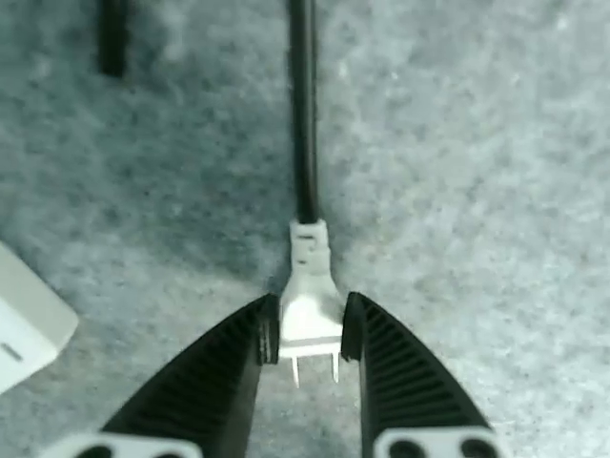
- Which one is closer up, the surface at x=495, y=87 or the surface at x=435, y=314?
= surface at x=495, y=87
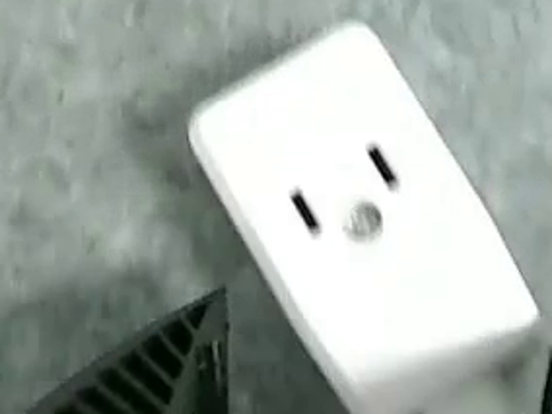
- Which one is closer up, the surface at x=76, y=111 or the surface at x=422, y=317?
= surface at x=422, y=317
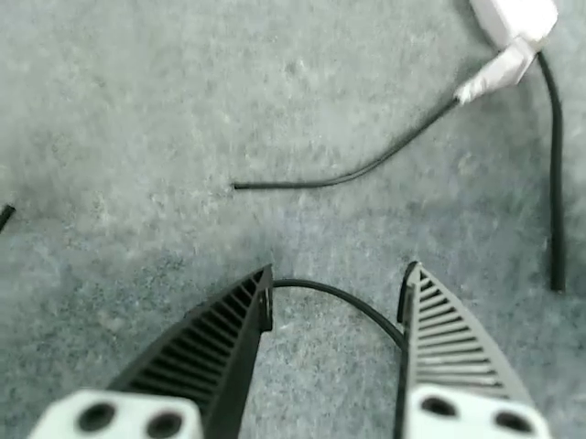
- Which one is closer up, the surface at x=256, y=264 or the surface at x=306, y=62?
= surface at x=256, y=264
